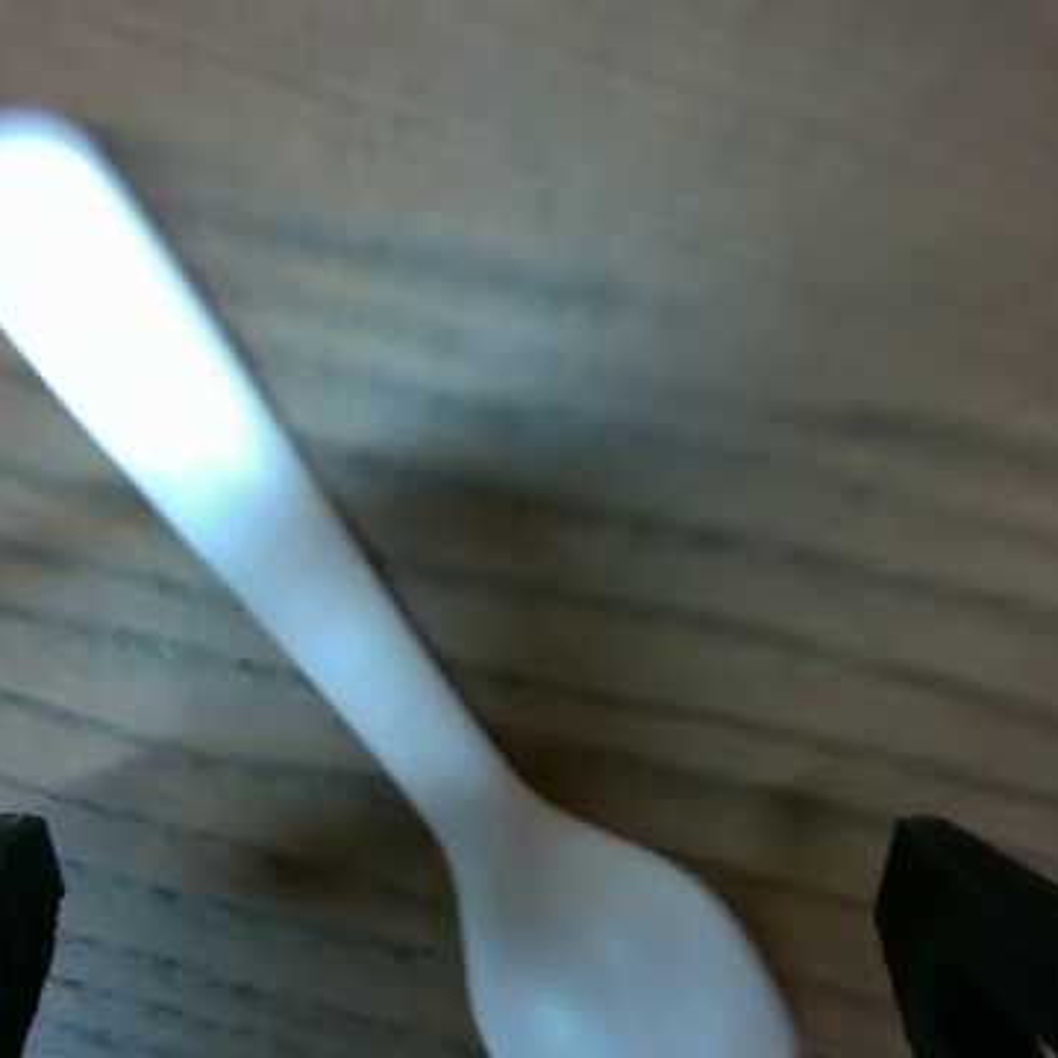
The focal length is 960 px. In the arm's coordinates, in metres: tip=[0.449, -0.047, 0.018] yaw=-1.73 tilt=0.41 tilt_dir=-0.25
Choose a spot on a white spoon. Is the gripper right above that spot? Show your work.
White spoon: pixel (612, 959)
Going straight down, the gripper lands at: (448, 800)
Error right in the image ≈ 0.019 m
Error up in the image ≈ -0.017 m
Image right, in the arm's axes = (cos(yaw), sin(yaw)) = (cos(-1.73), sin(-1.73)) = (-0.159, -0.987)
Image up, in the arm's axes = (-sin(yaw), cos(yaw)) = (0.987, -0.159)
Move = error right * image right + error up * image up = 0.019 * (-0.159, -0.987) + (-0.017) * (0.987, -0.159) = (-0.020, -0.016) m
New position = tip + move = (0.449, -0.047) + (-0.020, -0.016) = (0.429, -0.063) m
Distance to move = sqrt((-0.020)^2 + (-0.016)^2) = 0.026 m
Lined up (within 0.02 m)? 0.026 >= 0.02, so no
